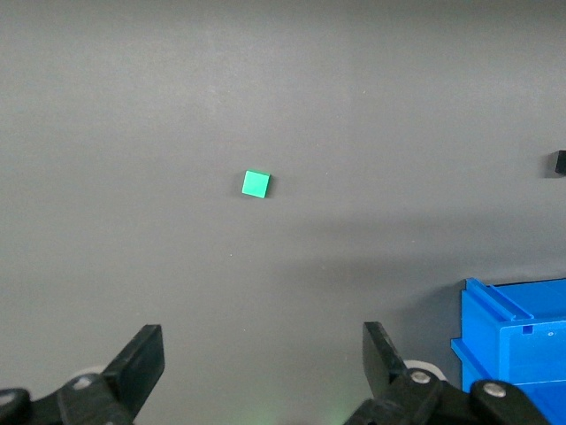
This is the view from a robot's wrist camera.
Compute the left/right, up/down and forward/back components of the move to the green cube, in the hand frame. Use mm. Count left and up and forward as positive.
(+35, +84, +375)
